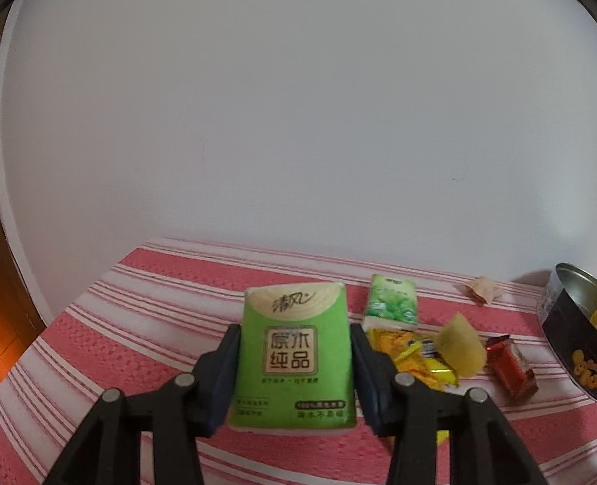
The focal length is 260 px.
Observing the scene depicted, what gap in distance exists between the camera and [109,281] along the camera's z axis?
29.0 cm

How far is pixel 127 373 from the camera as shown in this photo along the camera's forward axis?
171mm

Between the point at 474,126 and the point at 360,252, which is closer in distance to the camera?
the point at 474,126

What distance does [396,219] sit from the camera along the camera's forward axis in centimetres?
35.1

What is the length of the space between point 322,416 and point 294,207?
325 mm

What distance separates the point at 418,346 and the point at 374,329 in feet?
0.19

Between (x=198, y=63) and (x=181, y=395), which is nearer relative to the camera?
(x=181, y=395)

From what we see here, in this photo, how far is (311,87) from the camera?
0.30 metres

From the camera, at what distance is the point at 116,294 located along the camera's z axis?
0.27 meters

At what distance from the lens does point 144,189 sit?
0.42 m

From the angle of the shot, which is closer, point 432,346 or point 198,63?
point 432,346

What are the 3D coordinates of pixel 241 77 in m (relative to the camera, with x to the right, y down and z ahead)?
(-0.079, -0.238, 0.310)

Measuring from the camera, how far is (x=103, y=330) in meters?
0.21

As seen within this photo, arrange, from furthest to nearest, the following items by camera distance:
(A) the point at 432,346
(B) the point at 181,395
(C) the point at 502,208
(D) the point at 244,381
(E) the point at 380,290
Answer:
1. (C) the point at 502,208
2. (E) the point at 380,290
3. (A) the point at 432,346
4. (D) the point at 244,381
5. (B) the point at 181,395

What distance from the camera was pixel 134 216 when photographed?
0.45m

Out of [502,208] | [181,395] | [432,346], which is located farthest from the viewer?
[502,208]

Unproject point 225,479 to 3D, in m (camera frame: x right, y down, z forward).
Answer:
(-0.047, 0.149, 0.106)

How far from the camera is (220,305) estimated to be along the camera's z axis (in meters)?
0.27

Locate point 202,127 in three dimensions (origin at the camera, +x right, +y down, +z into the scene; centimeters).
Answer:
(-14.7, -18.1, 35.3)

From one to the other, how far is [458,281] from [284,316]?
33.4 centimetres

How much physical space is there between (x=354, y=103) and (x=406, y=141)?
84 millimetres

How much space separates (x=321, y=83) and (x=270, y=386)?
0.34 metres

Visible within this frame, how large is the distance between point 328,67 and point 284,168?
0.16 meters
